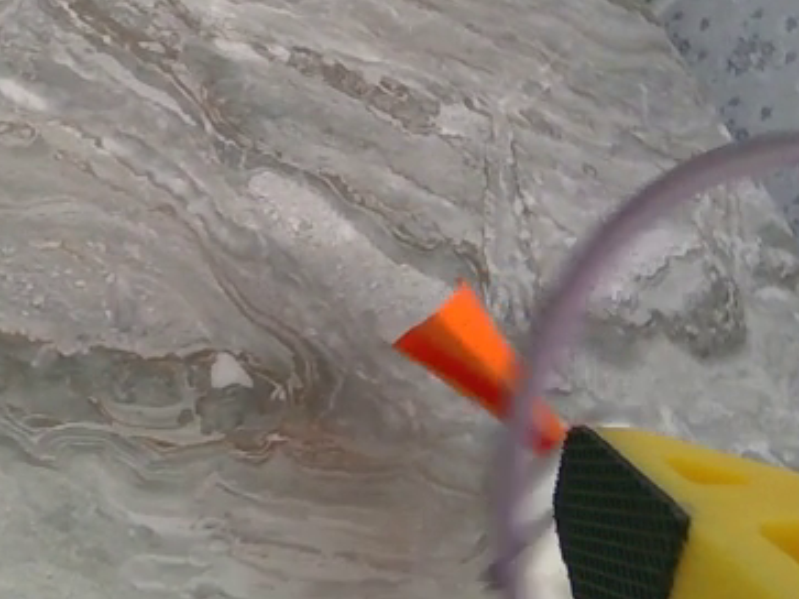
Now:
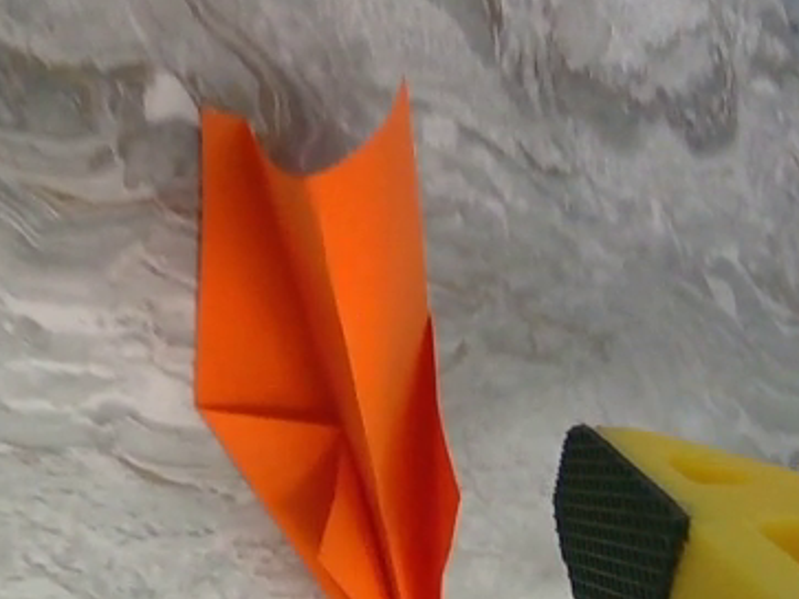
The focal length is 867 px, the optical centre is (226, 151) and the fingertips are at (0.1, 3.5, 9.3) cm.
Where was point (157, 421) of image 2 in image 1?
[238, 597]
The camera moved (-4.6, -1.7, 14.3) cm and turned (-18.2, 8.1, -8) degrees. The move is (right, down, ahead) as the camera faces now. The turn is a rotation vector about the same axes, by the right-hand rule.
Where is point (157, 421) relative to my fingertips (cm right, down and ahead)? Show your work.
Same point in image 1: (238, 597)
Lens distortion: small
Corrected for the turn = (238, 597) rotated by (18.2, -8.1, 8) degrees = (80, 282)
Parallax in y = 282 - 421 = -139 px
Pixels from centre = 282 - 151 = 131 px
Depth = (focal length * move down - pixels from centre * move ahead) / parallax = (867 * (-1.7) - 131 * 14.3) / (-139) = (-1473.9 - 1873.3) / (-139) = -3347.2 / (-139) = 24.1 cm
Right of the camera = (x - centre x) * depth / focal length = (157 - 226) * 24.1 / 867 = -1.9 cm
Down from the camera = (y - centre y) * depth / focal length = (421 - 151) * 24.1 / 867 = 7.5 cm
From the fingertips = (right, down, depth) - fingertips = (-1.9, 7.5, 24.1) - (0.1, 3.5, 9.3) = (-2.0, 4.0, 14.8) cm
Between the fingers? no
